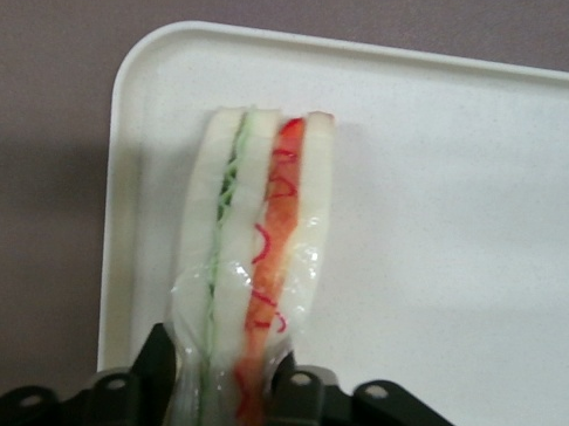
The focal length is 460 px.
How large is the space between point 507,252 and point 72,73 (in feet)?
0.70

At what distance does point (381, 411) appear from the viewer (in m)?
0.11

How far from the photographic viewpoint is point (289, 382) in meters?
0.12

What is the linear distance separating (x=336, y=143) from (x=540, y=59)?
9.9cm

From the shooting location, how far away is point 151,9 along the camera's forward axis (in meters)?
0.19

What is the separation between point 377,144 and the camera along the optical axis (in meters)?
0.20

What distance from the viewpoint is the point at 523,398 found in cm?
22.9

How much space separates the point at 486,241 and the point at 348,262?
66 mm

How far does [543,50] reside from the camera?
0.655 feet

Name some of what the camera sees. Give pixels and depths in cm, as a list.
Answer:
- tray (465, 228): 21.2 cm
- sandwich (255, 263): 13.1 cm

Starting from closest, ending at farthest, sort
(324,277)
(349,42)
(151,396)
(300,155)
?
(151,396) < (300,155) < (349,42) < (324,277)

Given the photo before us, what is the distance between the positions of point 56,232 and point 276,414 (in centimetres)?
15.1

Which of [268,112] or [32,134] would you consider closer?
[268,112]

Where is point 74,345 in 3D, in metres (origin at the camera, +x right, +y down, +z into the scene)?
(-0.101, 0.064, 0.219)

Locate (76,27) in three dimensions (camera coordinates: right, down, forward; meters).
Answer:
(-0.090, -0.080, 0.192)

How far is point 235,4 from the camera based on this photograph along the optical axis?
19.2 cm

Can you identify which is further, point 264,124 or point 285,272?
point 264,124

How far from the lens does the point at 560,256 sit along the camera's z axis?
216mm
